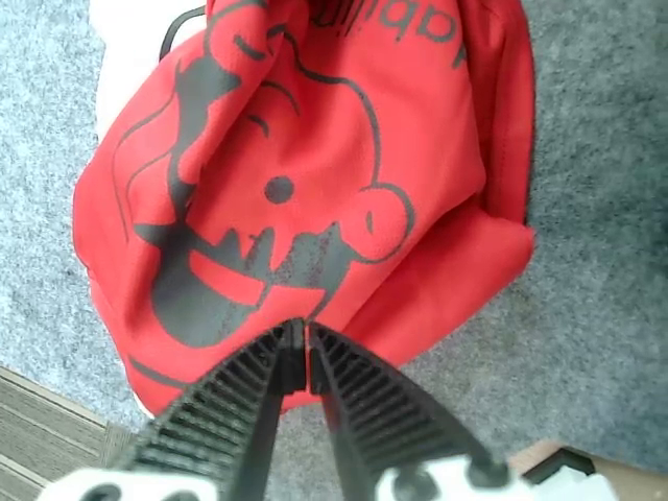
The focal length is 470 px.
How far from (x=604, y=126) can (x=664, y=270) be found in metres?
0.07

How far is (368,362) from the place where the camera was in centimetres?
11.3

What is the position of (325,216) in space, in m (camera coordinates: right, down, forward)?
(-0.002, -0.012, 0.159)

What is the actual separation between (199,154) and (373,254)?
63 mm

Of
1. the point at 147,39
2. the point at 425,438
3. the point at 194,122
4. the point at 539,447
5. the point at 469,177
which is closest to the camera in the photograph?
the point at 425,438

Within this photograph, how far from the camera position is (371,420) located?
92mm

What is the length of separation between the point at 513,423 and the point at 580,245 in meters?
0.09

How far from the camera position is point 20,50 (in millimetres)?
275

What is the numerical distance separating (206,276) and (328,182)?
54 millimetres

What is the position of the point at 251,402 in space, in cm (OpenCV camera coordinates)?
(-1.7, 3.1, 9.7)

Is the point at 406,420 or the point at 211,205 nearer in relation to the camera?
the point at 406,420

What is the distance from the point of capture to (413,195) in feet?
0.51

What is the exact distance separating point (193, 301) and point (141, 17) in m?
0.12

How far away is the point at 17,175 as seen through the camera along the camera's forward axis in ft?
0.93

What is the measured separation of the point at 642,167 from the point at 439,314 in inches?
4.29

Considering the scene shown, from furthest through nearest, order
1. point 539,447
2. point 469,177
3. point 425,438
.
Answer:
point 539,447 → point 469,177 → point 425,438

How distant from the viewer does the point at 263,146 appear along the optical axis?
155 mm

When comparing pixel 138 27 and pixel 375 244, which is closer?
pixel 375 244

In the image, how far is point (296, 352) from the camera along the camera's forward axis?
12.2cm

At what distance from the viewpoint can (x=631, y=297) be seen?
20.1cm

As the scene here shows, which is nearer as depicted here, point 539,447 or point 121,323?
point 121,323

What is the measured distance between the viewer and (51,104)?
27.2cm

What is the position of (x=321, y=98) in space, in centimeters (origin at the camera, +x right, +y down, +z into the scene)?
(-0.4, -5.4, 16.6)
